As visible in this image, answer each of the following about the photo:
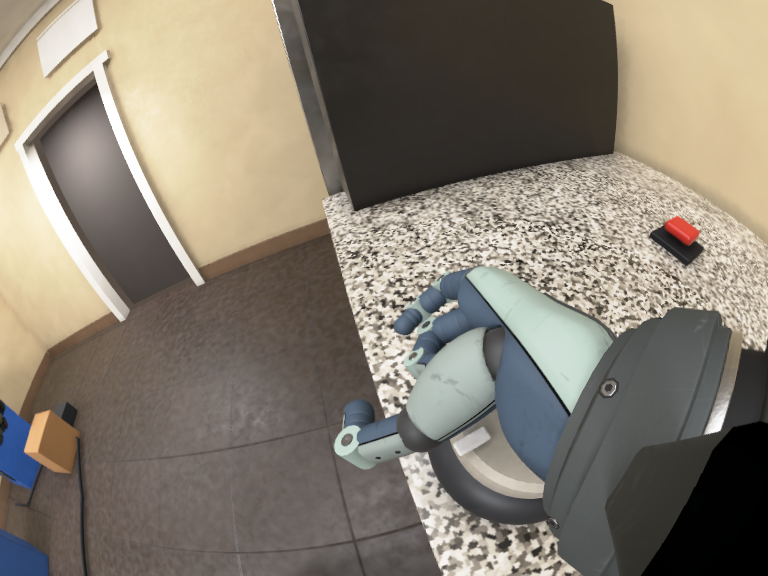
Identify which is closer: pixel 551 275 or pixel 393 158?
pixel 551 275

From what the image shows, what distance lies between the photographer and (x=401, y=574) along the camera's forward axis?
1.952ft

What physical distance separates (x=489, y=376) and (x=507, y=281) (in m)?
0.037

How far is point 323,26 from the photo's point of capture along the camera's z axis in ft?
0.857

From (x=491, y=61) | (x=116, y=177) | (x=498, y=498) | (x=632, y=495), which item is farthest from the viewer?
(x=116, y=177)

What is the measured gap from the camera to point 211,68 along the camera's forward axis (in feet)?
4.079

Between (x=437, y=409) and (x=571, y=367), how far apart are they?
0.135ft

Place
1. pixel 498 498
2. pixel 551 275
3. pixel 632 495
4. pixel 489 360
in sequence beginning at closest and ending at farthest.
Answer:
pixel 632 495
pixel 489 360
pixel 498 498
pixel 551 275

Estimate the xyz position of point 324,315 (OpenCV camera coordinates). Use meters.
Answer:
(-0.326, 0.150, 1.557)

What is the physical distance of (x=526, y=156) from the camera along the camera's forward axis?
1.508ft

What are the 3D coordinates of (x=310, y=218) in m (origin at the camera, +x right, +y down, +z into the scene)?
(-0.565, -0.534, 2.135)

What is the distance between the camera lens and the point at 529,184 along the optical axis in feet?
1.374

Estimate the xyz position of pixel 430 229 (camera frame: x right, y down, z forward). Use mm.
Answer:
(60, -75, 364)

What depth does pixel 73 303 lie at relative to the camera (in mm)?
1737

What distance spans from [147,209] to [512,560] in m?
2.757

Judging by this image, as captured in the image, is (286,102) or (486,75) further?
(286,102)

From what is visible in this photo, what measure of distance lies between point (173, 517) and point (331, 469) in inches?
33.16

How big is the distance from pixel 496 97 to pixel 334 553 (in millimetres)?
1291

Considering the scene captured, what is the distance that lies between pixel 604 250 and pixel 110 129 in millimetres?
2829

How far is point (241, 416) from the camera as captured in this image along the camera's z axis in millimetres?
1151

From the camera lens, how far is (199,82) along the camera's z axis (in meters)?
1.271

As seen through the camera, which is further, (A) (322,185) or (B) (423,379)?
(A) (322,185)

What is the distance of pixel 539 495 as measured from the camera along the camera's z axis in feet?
0.334
